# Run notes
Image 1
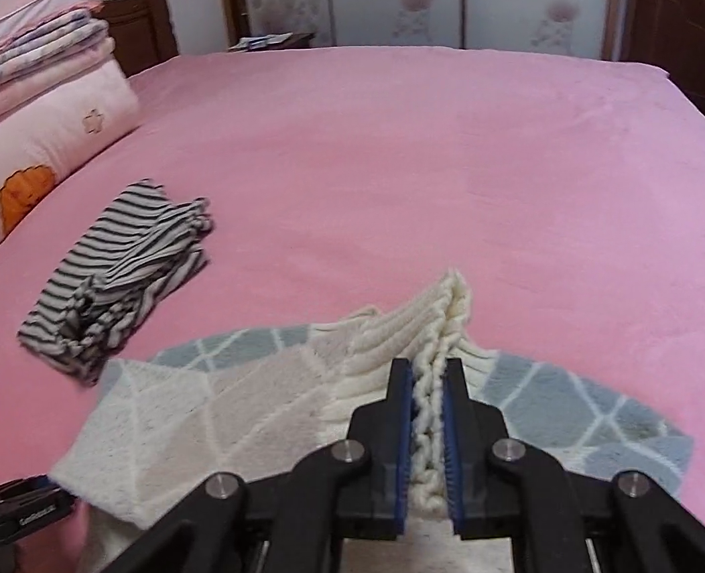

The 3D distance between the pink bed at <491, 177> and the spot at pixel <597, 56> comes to 63.8 inches.
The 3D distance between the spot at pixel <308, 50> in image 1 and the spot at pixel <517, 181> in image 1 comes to 47.3 inches.
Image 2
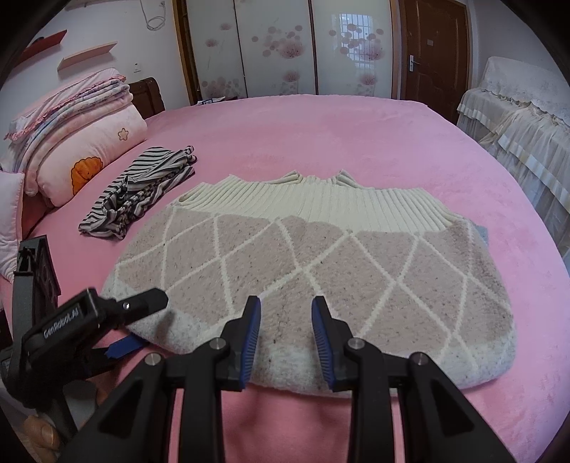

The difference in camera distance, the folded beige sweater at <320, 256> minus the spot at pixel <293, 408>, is 3.0 inches.
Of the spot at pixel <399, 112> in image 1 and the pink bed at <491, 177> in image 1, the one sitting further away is the spot at pixel <399, 112> in image 1.
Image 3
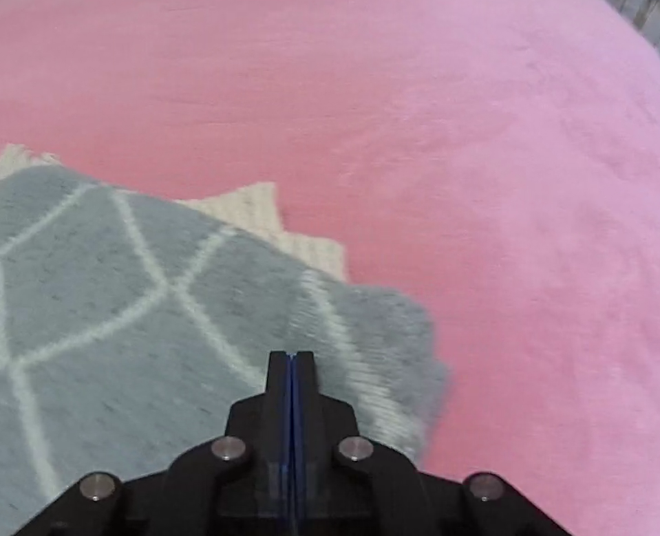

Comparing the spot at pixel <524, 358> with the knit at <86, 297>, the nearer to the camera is the knit at <86, 297>.
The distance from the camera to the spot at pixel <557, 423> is 5.8 inches.
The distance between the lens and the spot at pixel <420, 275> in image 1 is 16.8 inches.
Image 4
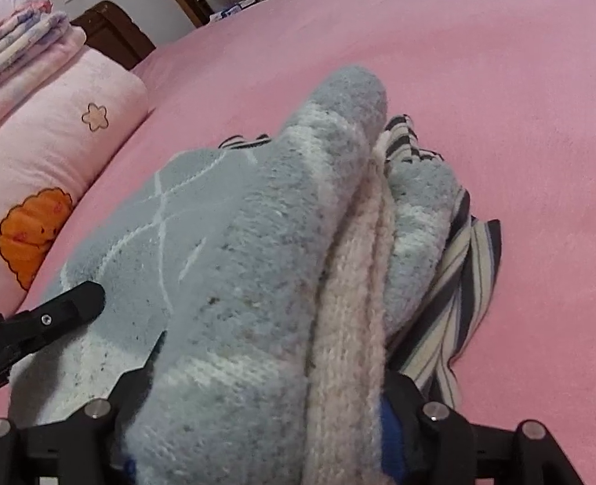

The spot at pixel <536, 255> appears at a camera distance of 6.5 inches.
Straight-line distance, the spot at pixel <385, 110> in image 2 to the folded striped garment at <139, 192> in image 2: 38.7 inches.
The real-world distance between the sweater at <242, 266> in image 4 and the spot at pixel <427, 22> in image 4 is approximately 19.3 inches.
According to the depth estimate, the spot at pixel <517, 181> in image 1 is 21.0 inches from the camera.
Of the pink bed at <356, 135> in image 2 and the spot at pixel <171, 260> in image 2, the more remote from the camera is the pink bed at <356, 135> in image 2.
